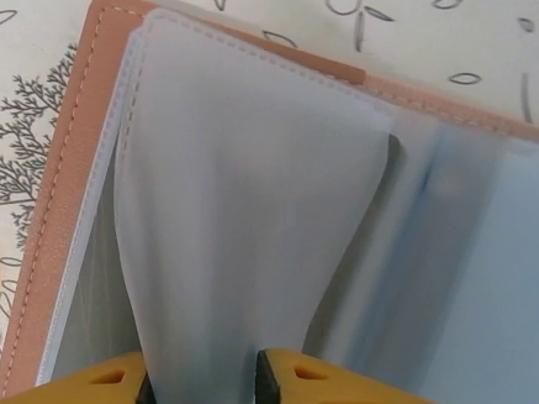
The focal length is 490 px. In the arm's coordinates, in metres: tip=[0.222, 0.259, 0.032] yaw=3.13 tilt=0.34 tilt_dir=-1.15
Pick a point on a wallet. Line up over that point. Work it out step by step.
Wallet: pixel (431, 261)
Going straight down, the gripper lands at: (209, 375)
Offset right in the image: about 0.045 m
Offset up in the image: about 0.020 m
Image right, in the arm's axes = (cos(yaw), sin(yaw)) = (cos(3.13), sin(3.13)) = (-1.000, 0.012)
Image up, in the arm's axes = (-sin(yaw), cos(yaw)) = (-0.012, -1.000)
Move = offset right * image right + offset up * image up = 0.045 * (-1.000, 0.012) + 0.020 * (-0.012, -1.000) = (-0.045, -0.019) m
New position = tip + move = (0.222, 0.259) + (-0.045, -0.019) = (0.177, 0.240) m
Distance to move = sqrt((-0.045)^2 + (-0.019)^2) = 0.049 m
Lined up to begin with (within 0.02 m)? 0.049 >= 0.02, so no
